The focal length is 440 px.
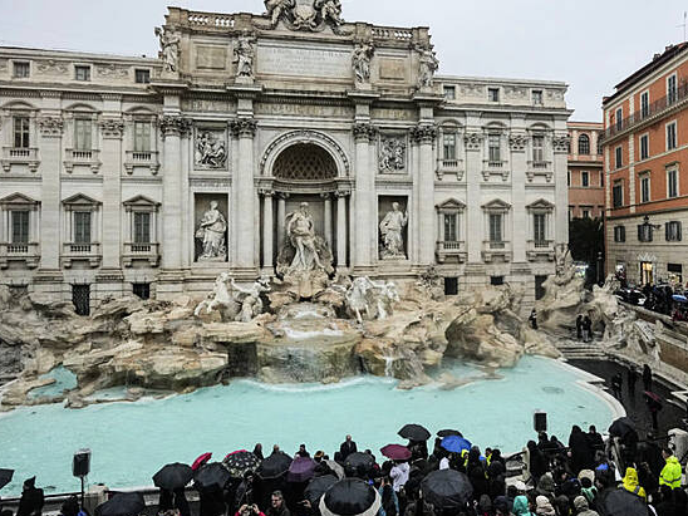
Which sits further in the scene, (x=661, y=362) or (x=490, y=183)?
(x=490, y=183)

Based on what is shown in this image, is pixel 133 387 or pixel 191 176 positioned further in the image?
pixel 191 176

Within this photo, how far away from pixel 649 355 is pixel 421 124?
617 inches

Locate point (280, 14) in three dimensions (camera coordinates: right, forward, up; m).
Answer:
(-3.50, 24.08, 13.24)

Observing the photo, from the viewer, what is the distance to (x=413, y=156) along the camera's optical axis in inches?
1025

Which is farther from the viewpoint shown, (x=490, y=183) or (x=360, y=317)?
(x=490, y=183)

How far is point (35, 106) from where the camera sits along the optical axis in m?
22.0

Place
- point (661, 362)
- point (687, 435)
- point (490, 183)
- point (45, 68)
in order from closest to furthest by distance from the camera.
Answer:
point (687, 435) → point (661, 362) → point (45, 68) → point (490, 183)

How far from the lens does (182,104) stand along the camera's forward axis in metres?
23.0

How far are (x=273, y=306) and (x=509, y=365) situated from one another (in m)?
10.2

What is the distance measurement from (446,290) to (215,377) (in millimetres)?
15875

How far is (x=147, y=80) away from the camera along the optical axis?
23547 millimetres

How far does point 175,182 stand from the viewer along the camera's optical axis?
22825mm

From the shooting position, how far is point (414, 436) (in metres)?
8.55

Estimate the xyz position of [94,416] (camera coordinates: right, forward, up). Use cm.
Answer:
(-736, 1257, -466)

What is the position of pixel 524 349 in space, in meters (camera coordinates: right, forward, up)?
(7.66, 19.33, -3.93)

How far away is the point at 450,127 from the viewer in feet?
89.5

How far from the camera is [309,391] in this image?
589 inches

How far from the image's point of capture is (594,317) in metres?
22.8

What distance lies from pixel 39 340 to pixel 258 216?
38.1 ft

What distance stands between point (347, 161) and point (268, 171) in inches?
177

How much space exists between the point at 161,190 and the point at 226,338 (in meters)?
11.4

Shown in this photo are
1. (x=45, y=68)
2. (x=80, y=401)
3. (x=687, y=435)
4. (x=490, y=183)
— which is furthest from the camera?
(x=490, y=183)
